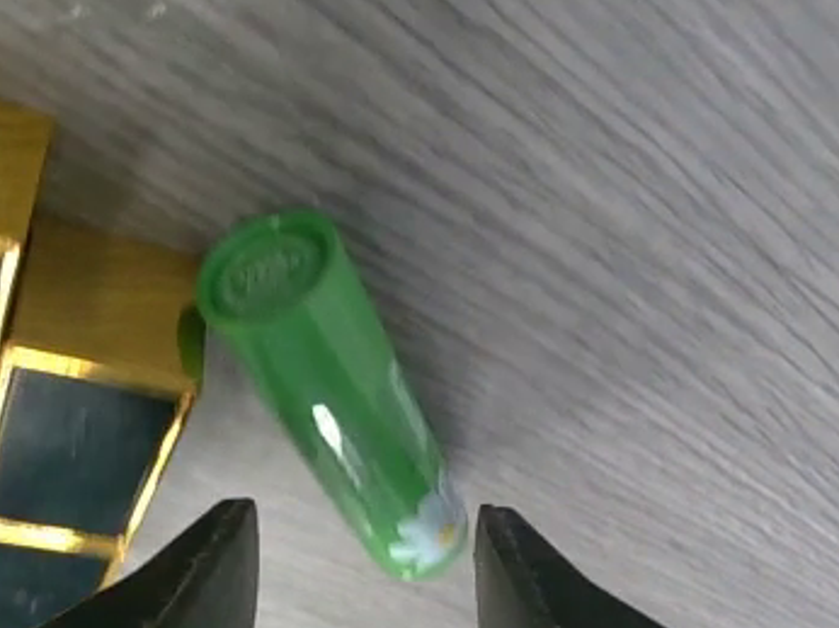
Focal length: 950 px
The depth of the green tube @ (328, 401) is 121 millimetres.
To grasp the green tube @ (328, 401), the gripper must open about 18 millimetres.
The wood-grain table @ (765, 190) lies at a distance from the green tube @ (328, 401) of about 63 millimetres.
